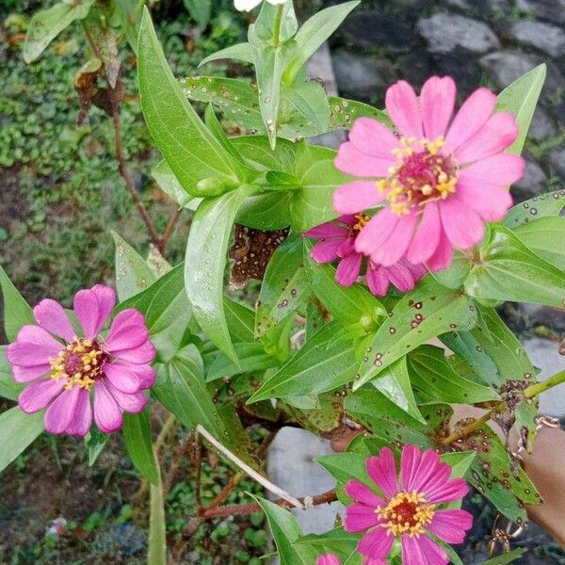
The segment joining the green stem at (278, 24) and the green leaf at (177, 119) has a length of 0.050 m.
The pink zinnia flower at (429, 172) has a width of 0.059 m.
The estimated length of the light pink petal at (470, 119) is 0.022 m.
